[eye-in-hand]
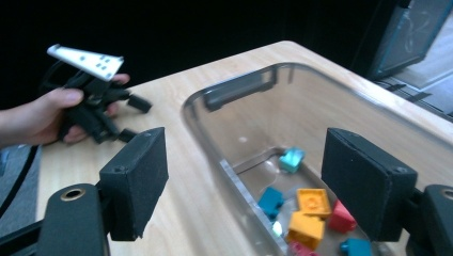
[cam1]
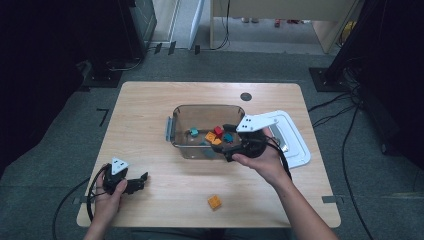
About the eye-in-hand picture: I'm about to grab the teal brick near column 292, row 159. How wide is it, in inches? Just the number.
1.0
